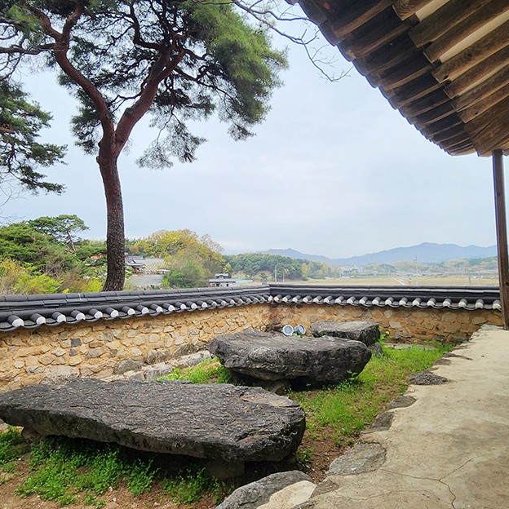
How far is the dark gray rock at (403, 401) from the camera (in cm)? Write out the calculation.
Opposite edges: (389, 403), (416, 399)
Actual size ≈ 21.7 cm
Apparent size = √((416 − 389)² + (403 − 399)²) = 27 px
Focal length ≈ 330 px
Depth = focal length × actual size ÷ apparent size = 330 × 21.7 ÷ 27 = 265.2 cm
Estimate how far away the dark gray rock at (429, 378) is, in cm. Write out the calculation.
Opposite edges: (409, 381), (450, 381)
Actual size ≈ 38.1 cm
Apparent size = 450 − 409 = 41 px
Depth = focal length × actual size ÷ apparent size = 330 × 38.1 ÷ 41 = 306.7 cm
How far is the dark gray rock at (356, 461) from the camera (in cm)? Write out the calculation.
Opposite edges: (330, 464), (385, 457)
Actual size ≈ 30.5 cm
Apparent size = √((385 − 330)² + (464 − 457)²) = 55 px
Depth = focal length × actual size ÷ apparent size = 330 × 30.5 ÷ 55 = 183.0 cm
